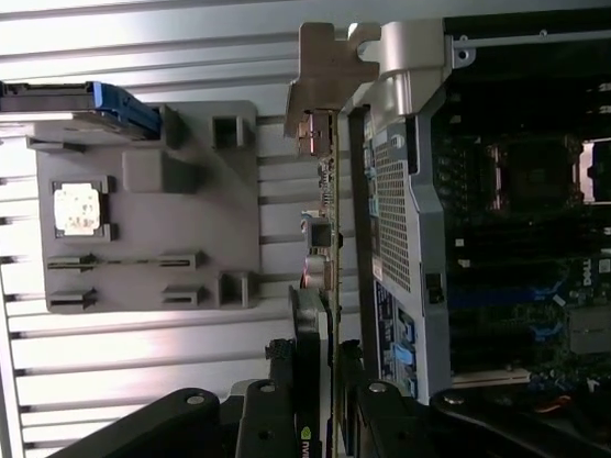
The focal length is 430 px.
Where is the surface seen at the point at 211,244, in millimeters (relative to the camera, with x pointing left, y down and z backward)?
(95, 15, -433)

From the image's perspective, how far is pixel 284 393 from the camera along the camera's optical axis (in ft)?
0.344

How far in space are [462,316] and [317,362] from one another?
337mm

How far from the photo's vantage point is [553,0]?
43.3cm

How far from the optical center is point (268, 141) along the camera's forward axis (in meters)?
0.432

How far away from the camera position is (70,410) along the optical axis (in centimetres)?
44.8

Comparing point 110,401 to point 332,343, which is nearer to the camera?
point 332,343

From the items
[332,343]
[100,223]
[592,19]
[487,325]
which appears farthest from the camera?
[487,325]

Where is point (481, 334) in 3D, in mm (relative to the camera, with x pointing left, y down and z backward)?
(-177, 106, -439)

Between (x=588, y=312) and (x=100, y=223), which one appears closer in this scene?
(x=100, y=223)

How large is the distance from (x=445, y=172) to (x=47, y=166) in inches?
15.36

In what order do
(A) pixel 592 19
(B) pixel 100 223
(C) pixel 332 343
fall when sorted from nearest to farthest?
(C) pixel 332 343 → (A) pixel 592 19 → (B) pixel 100 223

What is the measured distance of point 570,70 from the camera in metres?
0.394

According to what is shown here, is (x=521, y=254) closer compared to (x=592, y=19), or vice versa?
(x=592, y=19)

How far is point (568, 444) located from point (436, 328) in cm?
20.1

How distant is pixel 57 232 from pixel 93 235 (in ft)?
0.116

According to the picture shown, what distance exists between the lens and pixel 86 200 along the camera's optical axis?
408 mm

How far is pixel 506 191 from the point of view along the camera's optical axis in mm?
424

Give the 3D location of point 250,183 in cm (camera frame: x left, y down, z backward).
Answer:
(5.5, -4.5, -43.0)

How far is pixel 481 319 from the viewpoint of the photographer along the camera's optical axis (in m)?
0.438

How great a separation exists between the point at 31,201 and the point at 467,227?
43.8cm

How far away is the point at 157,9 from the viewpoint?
418 millimetres

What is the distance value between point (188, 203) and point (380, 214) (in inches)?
7.46
